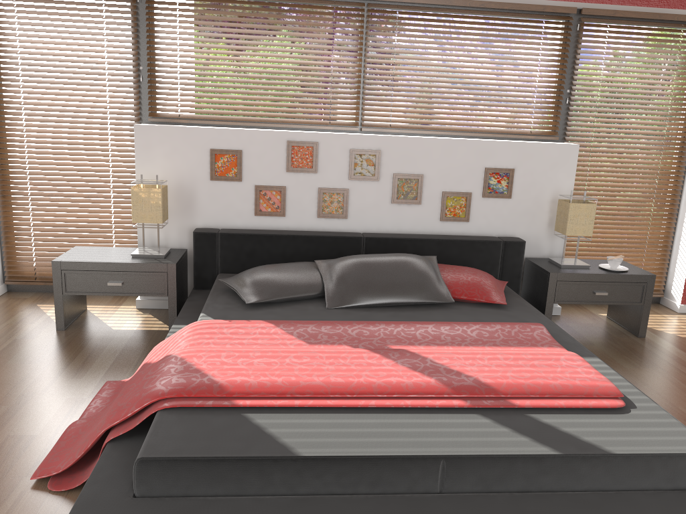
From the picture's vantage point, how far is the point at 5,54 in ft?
12.6

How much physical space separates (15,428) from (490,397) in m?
1.91

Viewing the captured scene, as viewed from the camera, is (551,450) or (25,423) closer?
(551,450)

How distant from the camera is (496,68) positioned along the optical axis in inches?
161

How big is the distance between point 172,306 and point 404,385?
72.7 inches

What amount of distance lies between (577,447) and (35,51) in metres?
3.85

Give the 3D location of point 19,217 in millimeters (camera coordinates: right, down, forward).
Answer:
(-2203, -272, 4049)

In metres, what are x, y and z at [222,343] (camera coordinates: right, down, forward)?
(-0.52, 0.37, 2.54)

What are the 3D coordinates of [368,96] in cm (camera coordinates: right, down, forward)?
(17, -110, 407)

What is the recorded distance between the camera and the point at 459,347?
2.63 meters

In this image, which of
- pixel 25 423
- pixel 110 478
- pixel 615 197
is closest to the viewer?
pixel 110 478

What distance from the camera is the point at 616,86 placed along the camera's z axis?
4.17 metres

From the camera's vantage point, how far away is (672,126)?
4.35 m

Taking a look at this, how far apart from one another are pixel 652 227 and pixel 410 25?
236 centimetres

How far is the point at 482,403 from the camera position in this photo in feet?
6.99

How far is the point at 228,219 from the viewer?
389 cm

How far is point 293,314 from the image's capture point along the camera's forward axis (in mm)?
3045

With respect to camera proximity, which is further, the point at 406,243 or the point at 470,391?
the point at 406,243

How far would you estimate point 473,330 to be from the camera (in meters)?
2.82

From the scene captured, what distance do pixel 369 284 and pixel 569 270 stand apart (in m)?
1.42

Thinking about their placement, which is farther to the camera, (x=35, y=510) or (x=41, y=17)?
(x=41, y=17)

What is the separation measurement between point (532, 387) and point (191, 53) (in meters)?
3.05

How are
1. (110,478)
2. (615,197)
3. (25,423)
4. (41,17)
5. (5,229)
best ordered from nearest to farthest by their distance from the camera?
(110,478) → (25,423) → (41,17) → (5,229) → (615,197)
